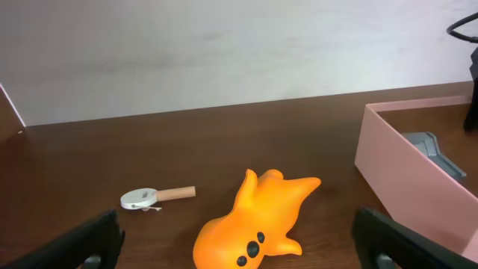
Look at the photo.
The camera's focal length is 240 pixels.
If both were identical tools, which would look larger to this wrist camera, the tan wooden handle @ column 181, row 193 or the orange toy @ column 241, row 236? the orange toy
By the rule that equal-sized things look smaller with distance, which of two equal-sized objects at these positions would seem smallest, the tan wooden handle @ column 181, row 193 or the orange toy @ column 241, row 236? the tan wooden handle
